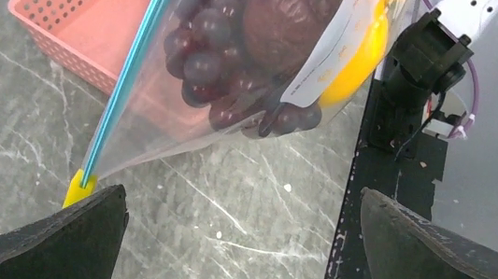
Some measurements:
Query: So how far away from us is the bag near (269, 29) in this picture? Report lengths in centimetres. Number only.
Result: 19.5
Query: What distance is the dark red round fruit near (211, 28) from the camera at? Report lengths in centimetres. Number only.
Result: 19.9
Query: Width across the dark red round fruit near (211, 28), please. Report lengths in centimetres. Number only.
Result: 1.9
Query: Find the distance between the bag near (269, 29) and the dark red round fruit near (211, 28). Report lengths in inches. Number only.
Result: 1.1
